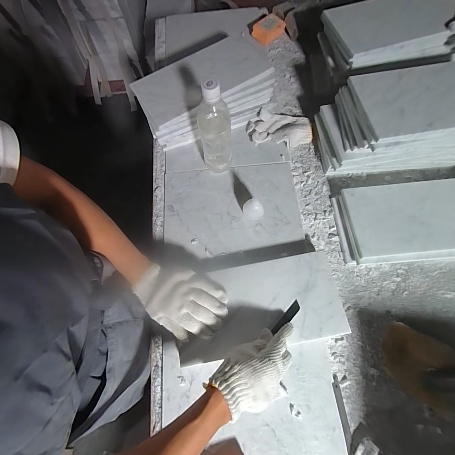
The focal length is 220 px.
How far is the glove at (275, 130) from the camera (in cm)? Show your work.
Edges: (247, 124), (312, 133)
Physical size ≈ 16.5 cm
Size in pixels = √((312 − 247)² + (133 − 124)²) = 66 px
Distance = focal length × physical size / size in pixels = 220 × 16.5 / 66 = 55.0 cm
